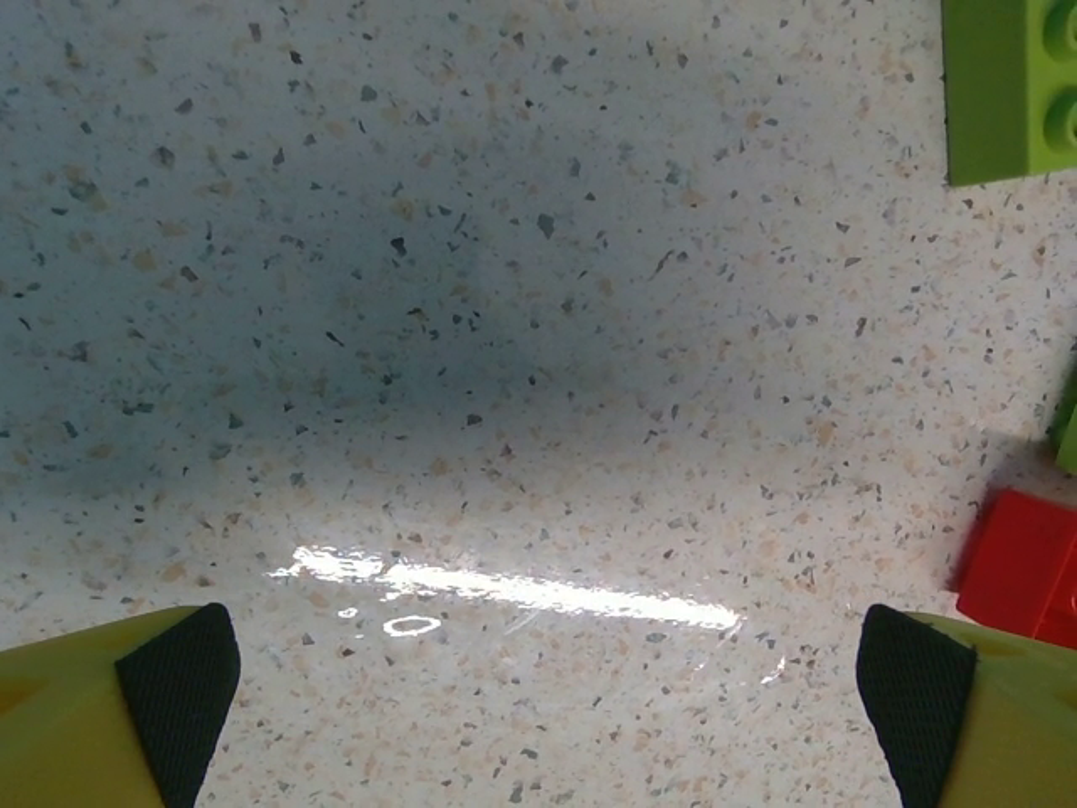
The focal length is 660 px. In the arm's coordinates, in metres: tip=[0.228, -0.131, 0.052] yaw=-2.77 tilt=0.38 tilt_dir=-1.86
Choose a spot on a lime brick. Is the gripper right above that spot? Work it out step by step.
Lime brick: pixel (1010, 85)
Spot straight below the gripper: (499, 534)
Error right in the picture ≈ 0.095 m
Error up in the picture ≈ 0.087 m
Picture right, in the arm's axes = (cos(yaw), sin(yaw)) = (cos(-2.77), sin(-2.77)) = (-0.932, -0.363)
Picture up, in the arm's axes = (-sin(yaw), cos(yaw)) = (0.363, -0.932)
Move = error right × picture right + error up × picture up = 0.095 × (-0.932, -0.363) + 0.087 × (0.363, -0.932) = (-0.057, -0.116) m
Target = tip + move = (0.228, -0.131) + (-0.057, -0.116) = (0.171, -0.247) m
Length of the move = √((-0.057)² + (-0.116)²) = 0.129 m
Lined up (within 0.02 m)? 0.129 ≥ 0.02, so no
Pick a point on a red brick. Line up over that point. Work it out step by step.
Red brick: pixel (1029, 564)
Spot straight below the gripper: (499, 534)
Error right in the picture ≈ 0.115 m
Error up in the picture ≈ -0.010 m
Picture right, in the arm's axes = (cos(yaw), sin(yaw)) = (cos(-2.77), sin(-2.77)) = (-0.932, -0.363)
Picture up, in the arm's axes = (-sin(yaw), cos(yaw)) = (0.363, -0.932)
Move = error right × picture right + error up × picture up = 0.115 × (-0.932, -0.363) + (-0.010) × (0.363, -0.932) = (-0.111, -0.032) m
Target = tip + move = (0.228, -0.131) + (-0.111, -0.032) = (0.117, -0.163) m
Length of the move = √((-0.111)² + (-0.032)²) = 0.116 m
Lined up already (within 0.02 m)? 0.116 ≥ 0.02, so no
